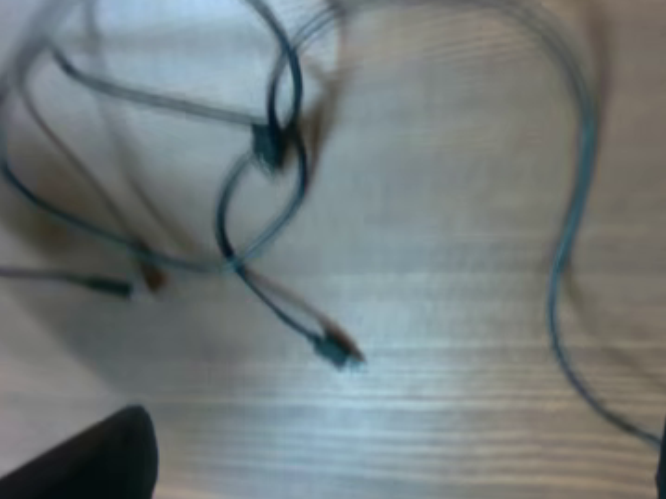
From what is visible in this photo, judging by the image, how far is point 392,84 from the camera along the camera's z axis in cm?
21.7

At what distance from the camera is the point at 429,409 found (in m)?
0.28

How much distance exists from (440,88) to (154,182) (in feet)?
0.48

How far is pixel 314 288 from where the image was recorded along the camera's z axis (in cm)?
27.4

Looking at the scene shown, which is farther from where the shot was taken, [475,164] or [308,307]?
[308,307]

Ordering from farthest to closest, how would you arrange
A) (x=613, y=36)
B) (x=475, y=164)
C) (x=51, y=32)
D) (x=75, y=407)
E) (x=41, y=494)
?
(x=75, y=407) → (x=51, y=32) → (x=475, y=164) → (x=613, y=36) → (x=41, y=494)

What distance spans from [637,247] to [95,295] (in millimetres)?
273

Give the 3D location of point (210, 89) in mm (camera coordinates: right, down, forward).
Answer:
(-49, -66, 254)

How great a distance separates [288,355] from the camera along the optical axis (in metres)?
0.30

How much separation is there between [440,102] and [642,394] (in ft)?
0.45

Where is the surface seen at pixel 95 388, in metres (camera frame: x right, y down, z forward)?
(-0.137, 0.081, 0.380)

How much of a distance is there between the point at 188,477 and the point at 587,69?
1.056 ft

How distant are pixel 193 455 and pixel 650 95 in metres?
0.31

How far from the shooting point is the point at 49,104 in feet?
0.97

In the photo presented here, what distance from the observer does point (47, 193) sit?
325 millimetres

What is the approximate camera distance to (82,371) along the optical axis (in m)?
0.38

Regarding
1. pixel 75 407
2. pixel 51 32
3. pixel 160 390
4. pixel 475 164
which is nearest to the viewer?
pixel 475 164

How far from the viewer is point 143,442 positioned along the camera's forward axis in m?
0.10

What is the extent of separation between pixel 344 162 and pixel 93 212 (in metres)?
0.14

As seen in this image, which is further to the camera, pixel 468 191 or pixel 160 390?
pixel 160 390

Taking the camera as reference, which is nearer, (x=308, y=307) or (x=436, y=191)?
(x=436, y=191)

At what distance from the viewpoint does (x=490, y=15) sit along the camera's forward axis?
0.626 feet

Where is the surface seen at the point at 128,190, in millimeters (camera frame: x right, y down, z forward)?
(-94, -28, 298)
